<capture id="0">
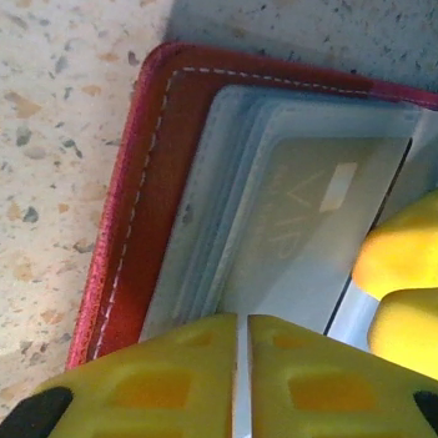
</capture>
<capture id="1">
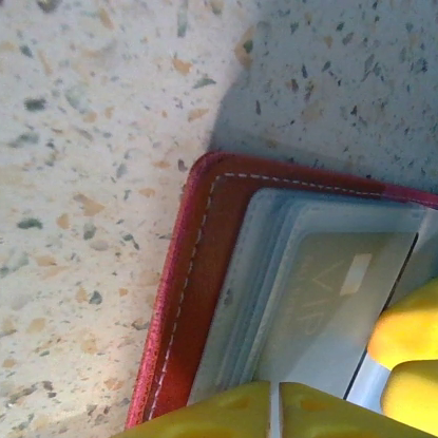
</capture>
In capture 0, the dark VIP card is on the right.
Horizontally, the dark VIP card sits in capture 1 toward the right.
